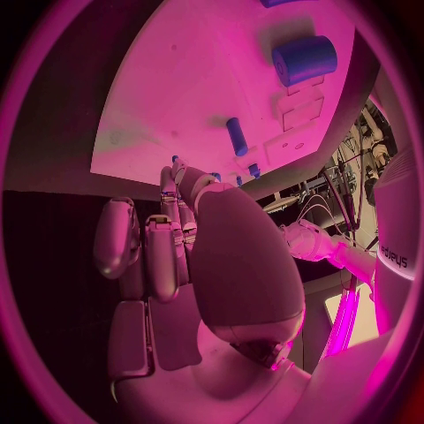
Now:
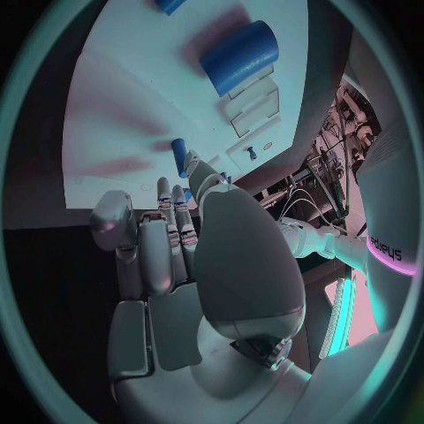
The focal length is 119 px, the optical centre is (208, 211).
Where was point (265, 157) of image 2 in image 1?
[293, 156]
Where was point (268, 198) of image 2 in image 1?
[279, 201]
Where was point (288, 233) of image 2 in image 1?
[305, 234]
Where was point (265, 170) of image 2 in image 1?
[288, 169]
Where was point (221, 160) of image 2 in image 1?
[257, 151]
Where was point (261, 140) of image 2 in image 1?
[296, 140]
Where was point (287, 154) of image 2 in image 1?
[310, 158]
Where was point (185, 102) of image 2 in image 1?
[250, 85]
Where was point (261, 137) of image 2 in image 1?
[297, 136]
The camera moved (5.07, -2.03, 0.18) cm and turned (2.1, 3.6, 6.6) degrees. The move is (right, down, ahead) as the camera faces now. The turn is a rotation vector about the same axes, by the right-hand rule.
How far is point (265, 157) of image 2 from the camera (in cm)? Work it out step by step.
Same point in image 1: (293, 156)
Lens distortion: too large to triangulate
Estimated depth ≈ 28.3 cm
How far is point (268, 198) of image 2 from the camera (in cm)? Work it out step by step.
Same point in image 1: (279, 201)
Lens distortion: too large to triangulate
Estimated depth ≈ 156.9 cm
